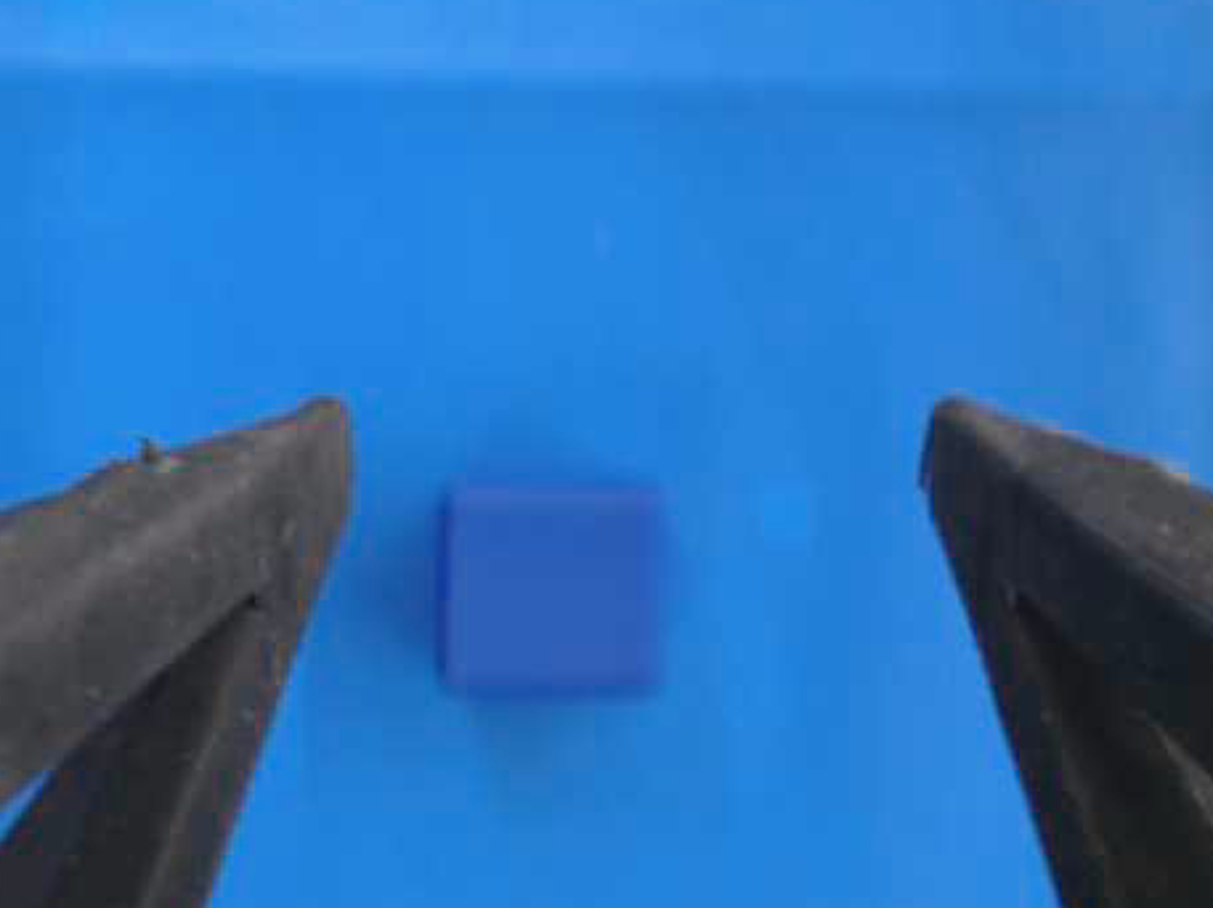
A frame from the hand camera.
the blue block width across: 0.039 metres
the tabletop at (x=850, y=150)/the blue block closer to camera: the blue block
